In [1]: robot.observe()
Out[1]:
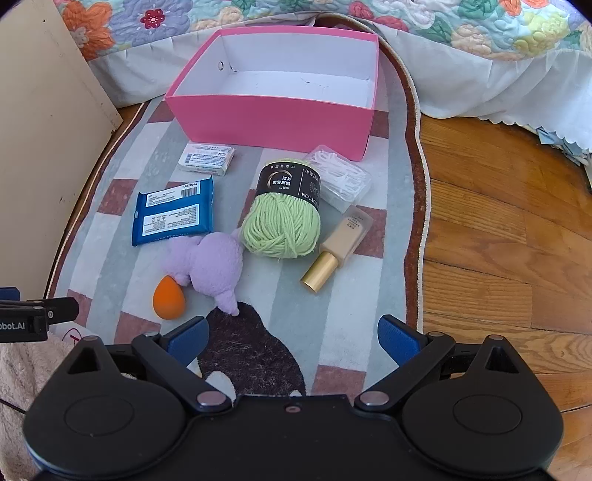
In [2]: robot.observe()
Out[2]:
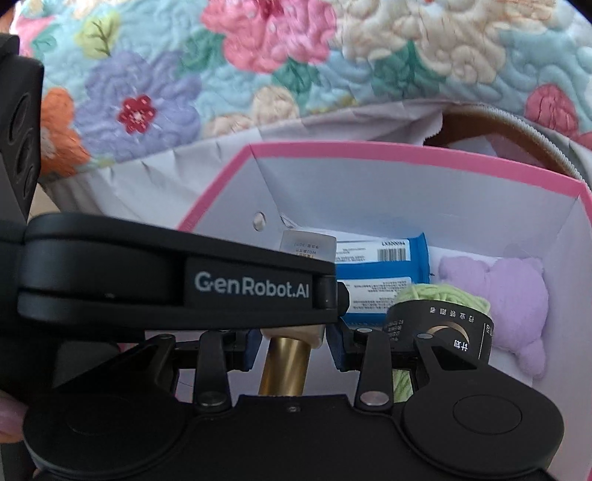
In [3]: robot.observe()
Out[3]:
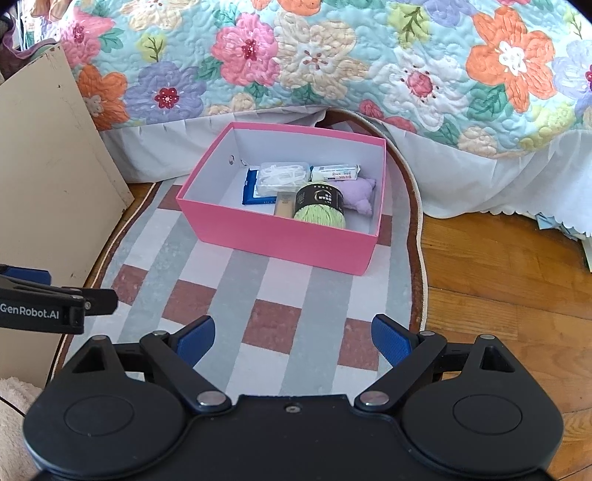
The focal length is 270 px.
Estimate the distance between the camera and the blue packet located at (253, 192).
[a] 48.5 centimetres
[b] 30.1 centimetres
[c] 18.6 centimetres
a
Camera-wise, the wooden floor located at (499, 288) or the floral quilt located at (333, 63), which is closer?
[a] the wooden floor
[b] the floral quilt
b
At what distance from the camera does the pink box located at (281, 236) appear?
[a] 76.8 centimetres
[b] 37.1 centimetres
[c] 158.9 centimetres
b
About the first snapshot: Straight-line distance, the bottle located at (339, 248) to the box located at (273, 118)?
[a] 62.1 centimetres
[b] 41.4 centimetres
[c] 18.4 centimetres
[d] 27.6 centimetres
c
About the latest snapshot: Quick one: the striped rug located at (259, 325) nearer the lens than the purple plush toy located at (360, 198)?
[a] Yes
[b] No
a
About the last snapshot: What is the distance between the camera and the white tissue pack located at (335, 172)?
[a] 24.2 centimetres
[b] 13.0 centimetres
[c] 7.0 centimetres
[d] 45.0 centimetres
d
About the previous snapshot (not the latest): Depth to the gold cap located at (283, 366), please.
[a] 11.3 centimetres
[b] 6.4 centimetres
a
